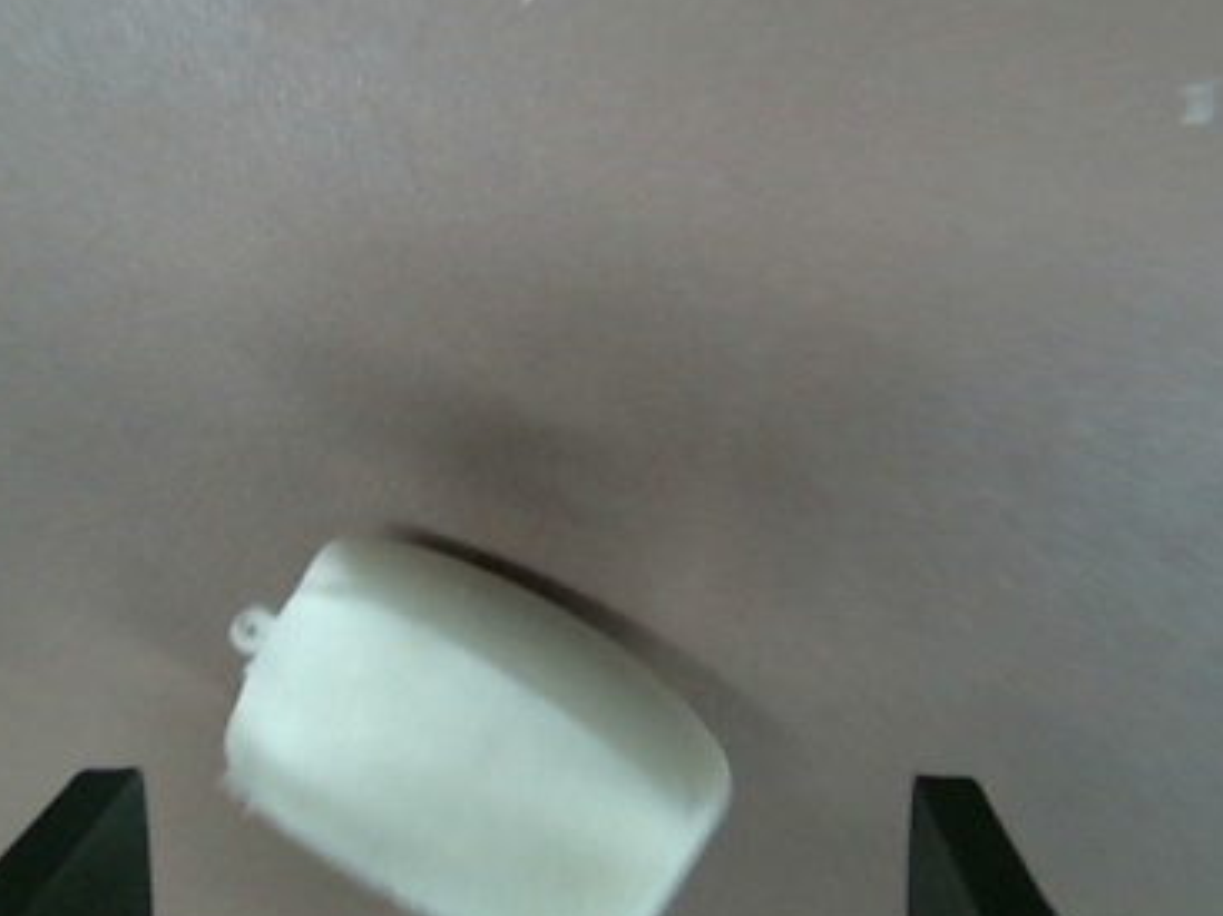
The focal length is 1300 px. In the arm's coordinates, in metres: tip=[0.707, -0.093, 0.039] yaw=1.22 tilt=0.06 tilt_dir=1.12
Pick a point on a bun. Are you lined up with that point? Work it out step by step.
Bun: pixel (482, 767)
Going straight down, the gripper lands at: (527, 851)
Error right in the picture ≈ -0.006 m
Error up in the picture ≈ 0.011 m
Picture right, in the arm's axes = (cos(yaw), sin(yaw)) = (cos(1.22), sin(1.22)) = (0.344, 0.939)
Picture up, in the arm's axes = (-sin(yaw), cos(yaw)) = (-0.939, 0.344)
Move = error right × picture right + error up × picture up = -0.006 × (0.344, 0.939) + 0.011 × (-0.939, 0.344) = (-0.012, -0.002) m
Goal = tip + move = (0.707, -0.093) + (-0.012, -0.002) = (0.695, -0.095) m
Length of the move = √((-0.012)² + (-0.002)²) = 0.012 m
Lined up (within 0.02 m)? 0.012 < 0.02, so yes
